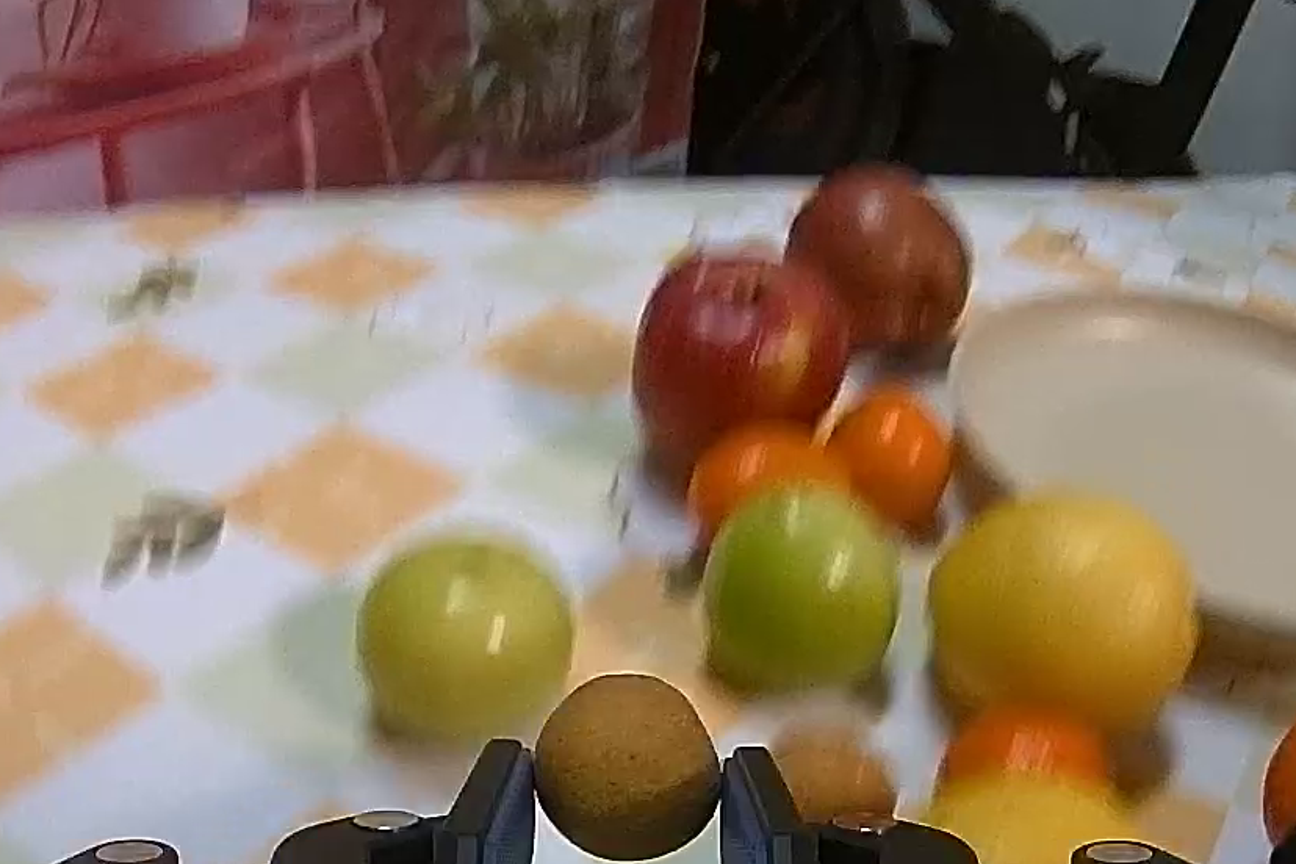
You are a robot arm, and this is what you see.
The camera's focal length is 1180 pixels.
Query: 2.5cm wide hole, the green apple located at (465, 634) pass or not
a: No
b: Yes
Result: a: No
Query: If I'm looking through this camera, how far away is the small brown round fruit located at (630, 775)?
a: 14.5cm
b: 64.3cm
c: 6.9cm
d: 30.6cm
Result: a: 14.5cm
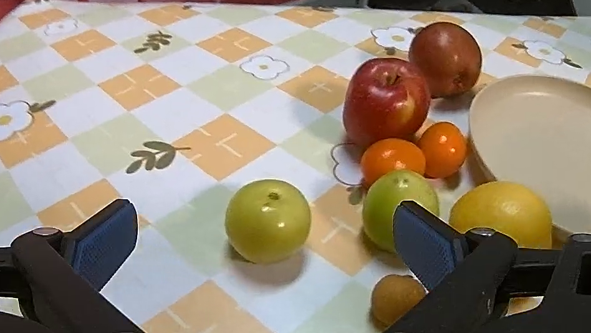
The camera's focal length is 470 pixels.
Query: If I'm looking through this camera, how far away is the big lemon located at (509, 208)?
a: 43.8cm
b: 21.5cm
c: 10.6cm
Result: b: 21.5cm
